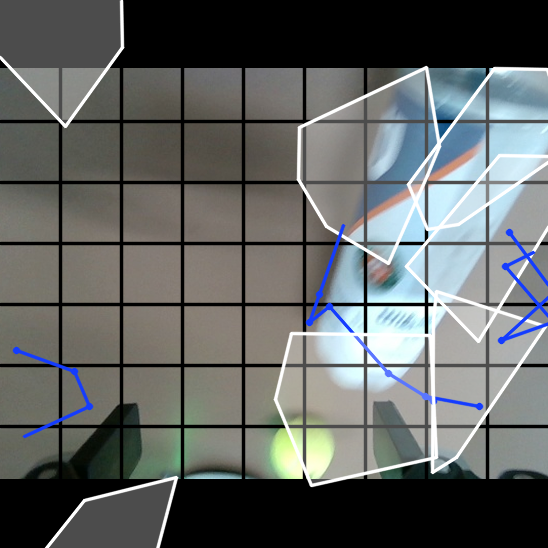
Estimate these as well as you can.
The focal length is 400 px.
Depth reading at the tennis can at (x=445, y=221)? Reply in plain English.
The estimated depth of the tennis can at (x=445, y=221) from the camera is 7.0 inches.
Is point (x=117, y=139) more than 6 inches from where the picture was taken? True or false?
true
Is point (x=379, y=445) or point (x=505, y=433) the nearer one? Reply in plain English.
From the camera's viewpoint, the closer of point (x=379, y=445) and point (x=505, y=433) is point (x=379, y=445).
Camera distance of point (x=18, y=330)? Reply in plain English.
The range from the camera to point (x=18, y=330) is 14.7 inches.
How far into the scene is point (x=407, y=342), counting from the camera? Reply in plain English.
In camera coordinates, point (x=407, y=342) has a depth of 9.4 inches.
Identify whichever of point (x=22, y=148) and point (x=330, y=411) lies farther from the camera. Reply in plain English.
Seen from the camera, of point (x=22, y=148) and point (x=330, y=411) the further one is point (x=330, y=411).
